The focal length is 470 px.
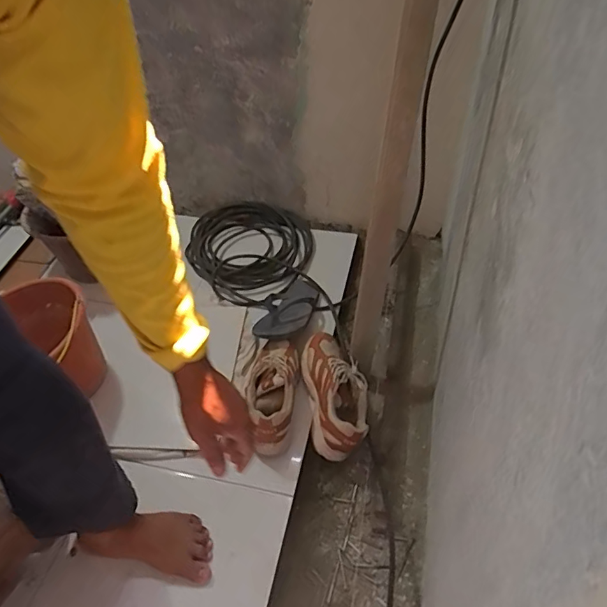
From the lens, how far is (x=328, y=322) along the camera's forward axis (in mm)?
1232

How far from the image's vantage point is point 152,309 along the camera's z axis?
0.473 m

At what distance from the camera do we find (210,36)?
3.880ft

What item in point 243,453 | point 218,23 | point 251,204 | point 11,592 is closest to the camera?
point 243,453

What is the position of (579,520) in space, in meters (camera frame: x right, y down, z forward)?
(0.139, 0.109, 0.238)

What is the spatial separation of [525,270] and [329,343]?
2.205 feet

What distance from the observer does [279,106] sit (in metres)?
1.257

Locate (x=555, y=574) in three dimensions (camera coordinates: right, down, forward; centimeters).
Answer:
(13.7, 14.7, 25.9)

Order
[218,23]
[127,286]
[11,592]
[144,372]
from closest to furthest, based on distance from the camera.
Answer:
[127,286], [11,592], [218,23], [144,372]

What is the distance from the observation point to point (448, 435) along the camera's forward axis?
74.6 cm

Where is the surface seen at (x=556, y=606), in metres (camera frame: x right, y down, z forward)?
(0.134, 0.161, 0.252)

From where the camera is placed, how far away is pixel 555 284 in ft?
1.083

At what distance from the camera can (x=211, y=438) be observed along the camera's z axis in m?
0.565

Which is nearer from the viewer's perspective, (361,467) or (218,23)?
(361,467)

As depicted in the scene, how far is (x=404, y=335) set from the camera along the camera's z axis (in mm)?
1222

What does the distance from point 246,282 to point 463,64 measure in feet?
2.589

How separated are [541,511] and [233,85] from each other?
4.029ft

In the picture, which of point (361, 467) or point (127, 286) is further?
point (361, 467)

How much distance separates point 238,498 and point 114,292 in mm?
617

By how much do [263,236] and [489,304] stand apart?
39.82 inches

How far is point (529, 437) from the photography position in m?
0.341

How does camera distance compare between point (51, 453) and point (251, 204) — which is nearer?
point (51, 453)

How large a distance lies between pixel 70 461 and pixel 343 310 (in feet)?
2.454
